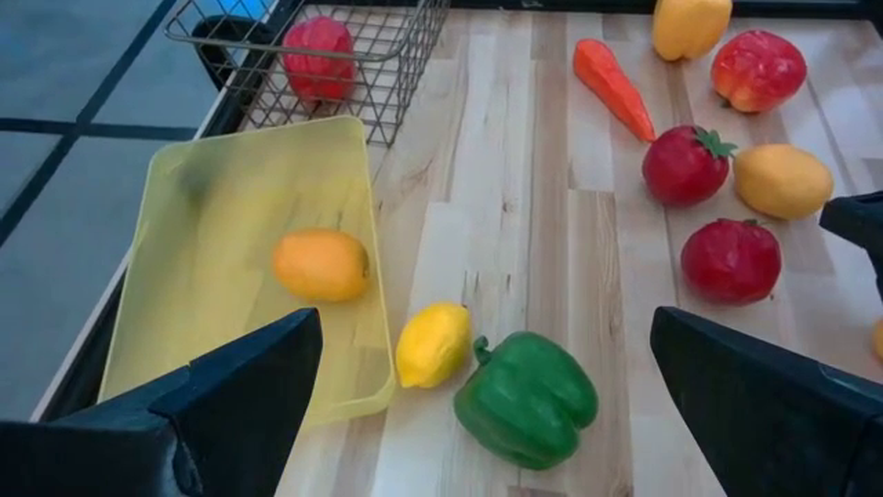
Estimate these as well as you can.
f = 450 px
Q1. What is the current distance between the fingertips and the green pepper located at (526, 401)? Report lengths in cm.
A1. About 17.1 cm from the green pepper located at (526, 401).

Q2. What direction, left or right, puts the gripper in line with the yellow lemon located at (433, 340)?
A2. Left for the yellow lemon located at (433, 340).

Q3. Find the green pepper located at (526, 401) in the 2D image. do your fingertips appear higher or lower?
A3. In the 2D image, the fingertips appear higher than the green pepper located at (526, 401).

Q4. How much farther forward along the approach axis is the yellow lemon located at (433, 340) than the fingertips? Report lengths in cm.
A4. About 17.6 cm.

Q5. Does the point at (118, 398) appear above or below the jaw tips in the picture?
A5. In the picture, the point at (118, 398) is below the jaw tips.

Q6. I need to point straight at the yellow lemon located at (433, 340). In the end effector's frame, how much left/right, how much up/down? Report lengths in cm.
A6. To line the gripper up with the yellow lemon located at (433, 340) in its own frame, it should move 1.9 cm left and 10.8 cm down.

